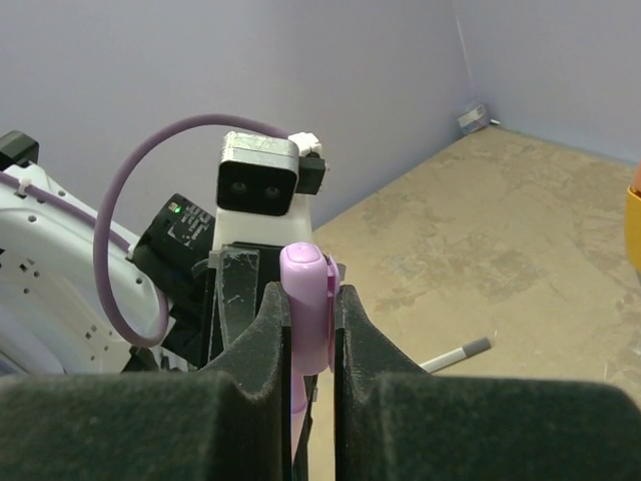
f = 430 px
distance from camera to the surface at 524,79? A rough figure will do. 0.74 m.
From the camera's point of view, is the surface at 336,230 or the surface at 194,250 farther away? The surface at 336,230.
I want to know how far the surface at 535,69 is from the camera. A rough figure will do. 0.71 m.
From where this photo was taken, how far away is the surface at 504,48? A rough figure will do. 0.75 m.
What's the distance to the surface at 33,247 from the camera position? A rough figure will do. 0.34 m.
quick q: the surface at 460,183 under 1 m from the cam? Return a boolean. True
